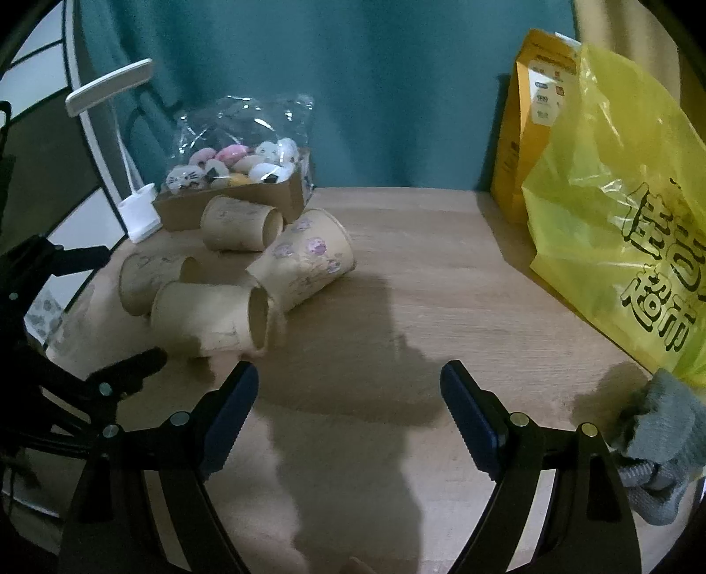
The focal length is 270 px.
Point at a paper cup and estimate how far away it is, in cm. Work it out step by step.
Location: (312, 252)
Edges: (268, 292), (343, 227)
Size in pixels = sqrt((343 - 268)^2 + (292 - 227)^2) = 99 px
Physical size: about 8.4 cm
Depth = focal length * physical size / size in pixels = 270 * 8.4 / 99 = 22.9 cm
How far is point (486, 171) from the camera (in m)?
0.34
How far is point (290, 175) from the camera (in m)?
0.34
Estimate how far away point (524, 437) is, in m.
0.06
